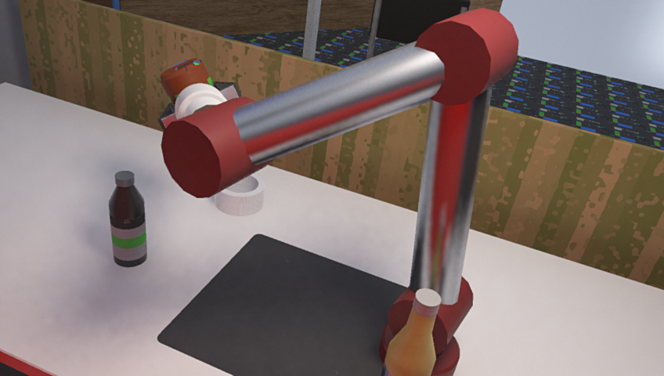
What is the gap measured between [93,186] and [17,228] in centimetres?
17.9

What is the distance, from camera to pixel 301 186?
4.125ft

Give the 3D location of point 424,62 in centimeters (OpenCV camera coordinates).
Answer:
(10.2, -13.8, 61.0)

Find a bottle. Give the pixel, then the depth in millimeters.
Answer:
[128,222], 910 millimeters

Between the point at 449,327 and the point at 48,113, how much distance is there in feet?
3.758

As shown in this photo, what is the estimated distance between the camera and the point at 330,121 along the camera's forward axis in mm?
619

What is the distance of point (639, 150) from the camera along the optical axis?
1.090 metres

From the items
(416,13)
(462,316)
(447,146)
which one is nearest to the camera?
(447,146)

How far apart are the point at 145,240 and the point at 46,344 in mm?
227

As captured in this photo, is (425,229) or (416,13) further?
(416,13)

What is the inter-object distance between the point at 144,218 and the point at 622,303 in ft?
2.920

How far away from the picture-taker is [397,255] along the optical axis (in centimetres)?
108.6

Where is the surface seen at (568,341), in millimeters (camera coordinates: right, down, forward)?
(402, 261, 945)

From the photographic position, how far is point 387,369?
0.693 m

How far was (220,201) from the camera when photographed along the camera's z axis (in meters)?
1.125

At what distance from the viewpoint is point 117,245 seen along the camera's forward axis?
93.7 centimetres

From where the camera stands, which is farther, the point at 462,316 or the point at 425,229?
the point at 462,316

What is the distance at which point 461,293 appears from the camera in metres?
0.802
